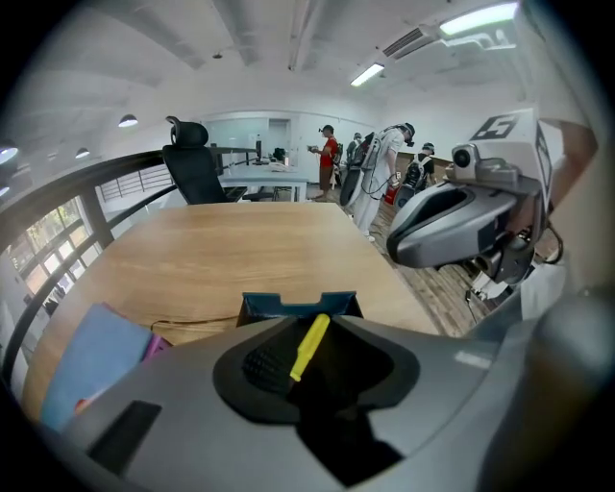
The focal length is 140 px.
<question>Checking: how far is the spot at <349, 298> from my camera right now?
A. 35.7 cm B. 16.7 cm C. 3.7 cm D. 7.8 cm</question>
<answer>B</answer>
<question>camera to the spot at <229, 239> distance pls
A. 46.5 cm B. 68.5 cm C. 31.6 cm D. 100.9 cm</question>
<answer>C</answer>
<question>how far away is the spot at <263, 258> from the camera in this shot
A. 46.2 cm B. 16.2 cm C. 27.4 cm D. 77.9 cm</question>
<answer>C</answer>
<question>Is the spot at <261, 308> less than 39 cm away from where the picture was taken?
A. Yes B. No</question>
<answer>A</answer>
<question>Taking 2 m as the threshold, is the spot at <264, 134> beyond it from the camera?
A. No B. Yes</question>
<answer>B</answer>
